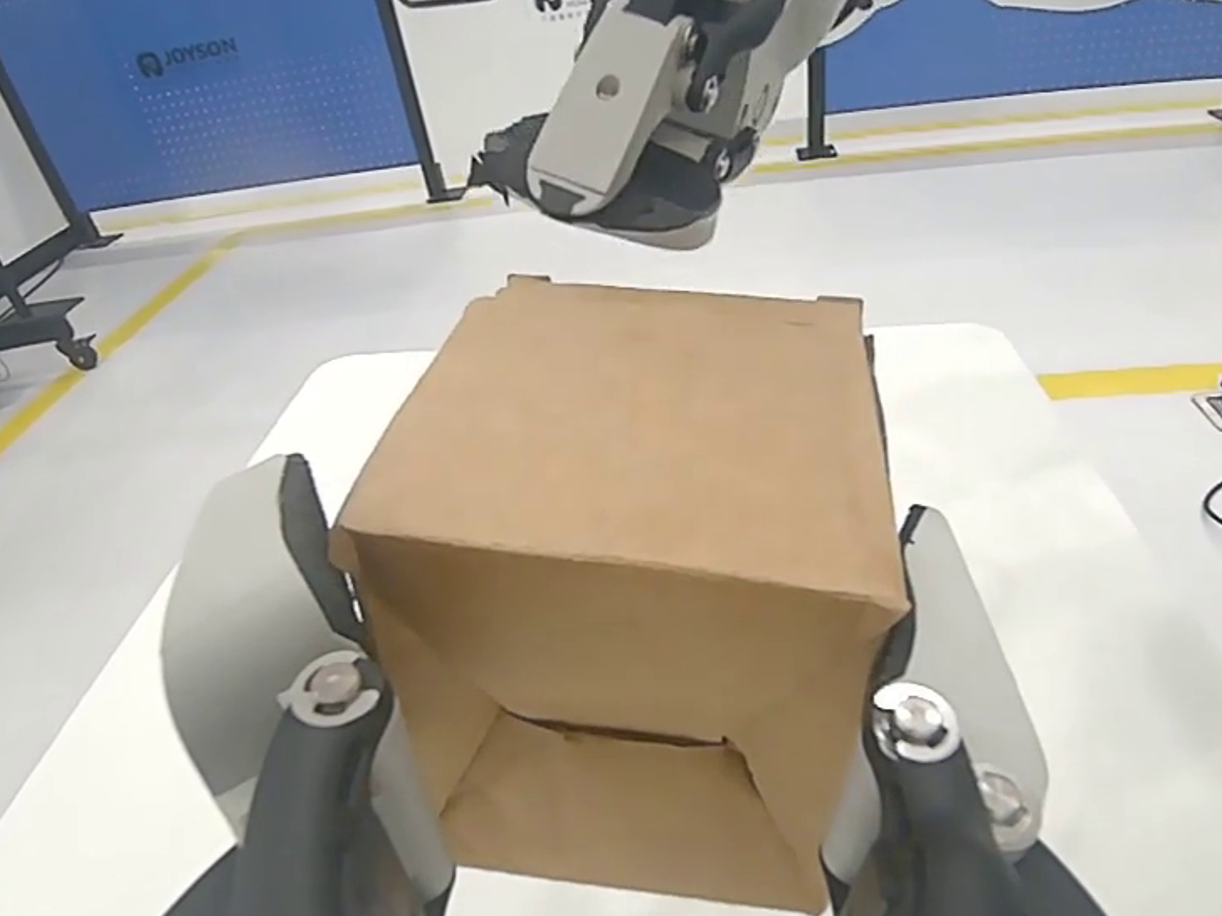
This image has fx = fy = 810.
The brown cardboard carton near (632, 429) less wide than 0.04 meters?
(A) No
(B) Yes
A
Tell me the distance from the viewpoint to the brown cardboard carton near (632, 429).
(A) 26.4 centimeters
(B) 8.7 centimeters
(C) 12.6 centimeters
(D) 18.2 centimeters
C
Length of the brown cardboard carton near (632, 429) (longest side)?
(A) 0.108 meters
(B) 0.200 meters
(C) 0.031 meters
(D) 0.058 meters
A
